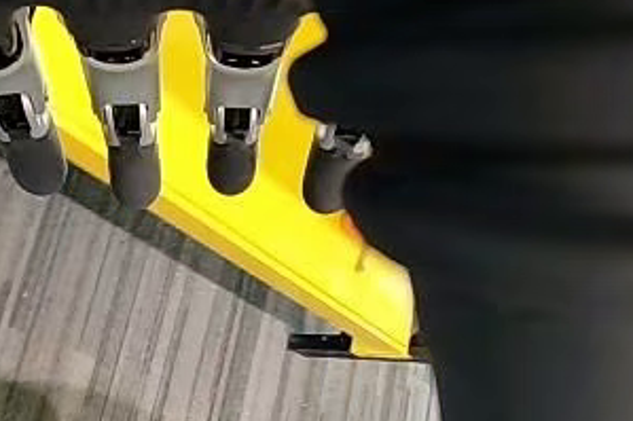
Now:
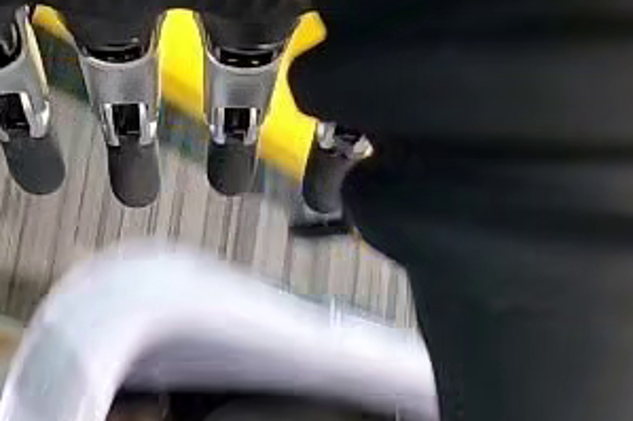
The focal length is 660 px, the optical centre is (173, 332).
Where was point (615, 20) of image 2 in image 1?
on the gripper
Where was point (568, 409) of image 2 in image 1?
on the gripper
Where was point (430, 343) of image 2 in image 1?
on the gripper
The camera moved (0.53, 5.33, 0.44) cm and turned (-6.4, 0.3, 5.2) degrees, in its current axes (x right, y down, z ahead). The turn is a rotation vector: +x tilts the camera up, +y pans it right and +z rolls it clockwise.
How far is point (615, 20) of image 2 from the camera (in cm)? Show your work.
In image 1: it moves with the camera, so can't triangulate
Estimated depth ≈ 4.4 cm
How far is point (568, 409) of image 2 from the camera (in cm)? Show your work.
In image 1: it moves with the camera, so can't triangulate
Estimated depth ≈ 5.9 cm
